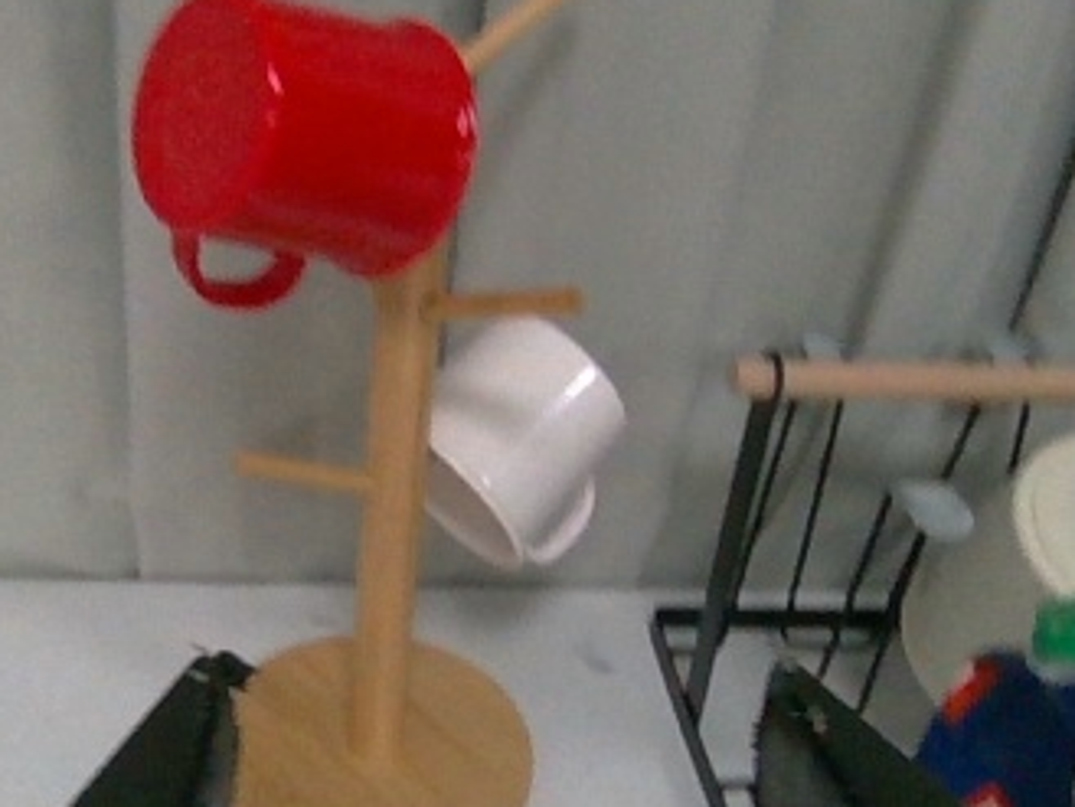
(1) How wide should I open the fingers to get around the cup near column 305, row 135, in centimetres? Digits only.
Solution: 8.9
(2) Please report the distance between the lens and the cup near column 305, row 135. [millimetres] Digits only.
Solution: 323
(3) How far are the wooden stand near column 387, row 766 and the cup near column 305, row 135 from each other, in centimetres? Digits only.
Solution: 27.3
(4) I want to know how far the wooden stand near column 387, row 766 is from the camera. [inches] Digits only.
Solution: 19.7
